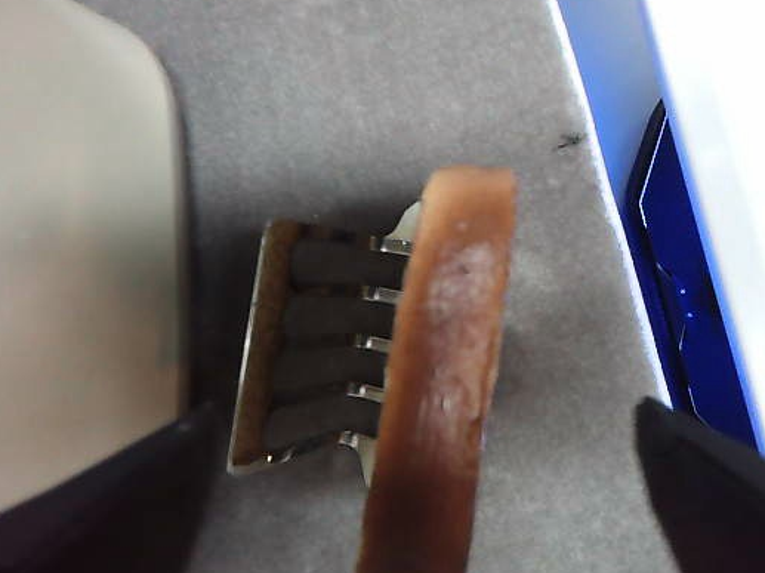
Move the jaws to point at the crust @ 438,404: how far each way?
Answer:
Right: 0.001 meters, then up: 0.017 meters
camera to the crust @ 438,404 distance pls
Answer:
Around 0.105 meters
